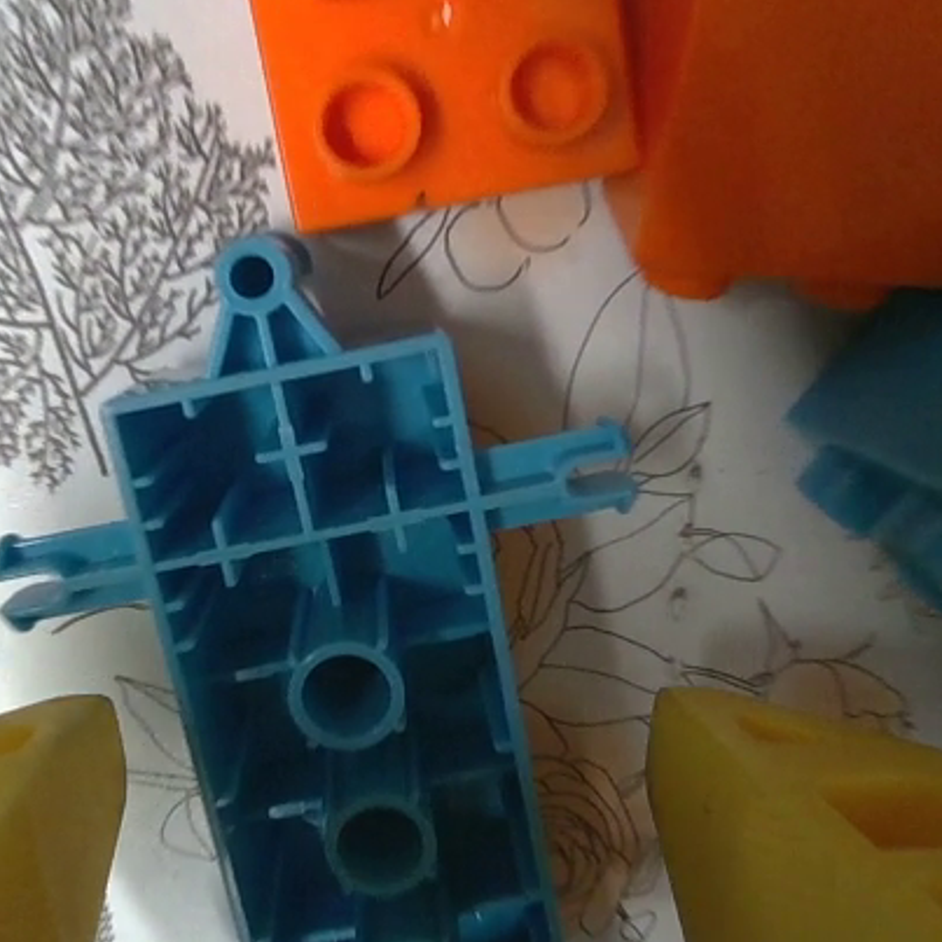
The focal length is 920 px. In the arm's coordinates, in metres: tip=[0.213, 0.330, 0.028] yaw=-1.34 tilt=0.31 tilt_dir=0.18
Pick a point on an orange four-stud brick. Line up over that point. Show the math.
Orange four-stud brick: at (428, 24)
Spot straight below the gripper: (387, 735)
Offset right in the picture ≈ 0.005 m
Offset up in the picture ≈ 0.069 m
Picture right, in the arm's axes = (cos(yaw), sin(yaw)) = (cos(-1.34), sin(-1.34)) = (0.229, -0.973)
Picture up, in the arm's axes = (-sin(yaw), cos(yaw)) = (0.973, 0.229)
Move = offset right × picture right + offset up × picture up = 0.005 × (0.229, -0.973) + 0.069 × (0.973, 0.229) = (0.068, 0.011) m
Goal = tip + move = (0.213, 0.330) + (0.068, 0.011) = (0.281, 0.341) m
Length of the move = √(0.068² + 0.011²) = 0.069 m
Lined up before the move (within 0.02 m)? 0.069 ≥ 0.02, so no
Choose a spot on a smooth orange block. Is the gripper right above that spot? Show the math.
Smooth orange block: at (837, 87)
Spot straight below the gripper: (387, 735)
Offset right in the picture ≈ 0.037 m
Offset up in the picture ≈ 0.061 m
Picture right, in the arm's axes = (cos(yaw), sin(yaw)) = (cos(-1.34), sin(-1.34)) = (0.229, -0.973)
Picture up, in the arm's axes = (-sin(yaw), cos(yaw)) = (0.973, 0.229)
Move = offset right × picture right + offset up × picture up = 0.037 × (0.229, -0.973) + 0.061 × (0.973, 0.229) = (0.068, -0.022) m
Goal = tip + move = (0.213, 0.330) + (0.068, -0.022) = (0.281, 0.308) m
Length of the move = √(0.068² + (-0.022)²) = 0.071 m
Lined up (within 0.02 m)? 0.071 ≥ 0.02, so no
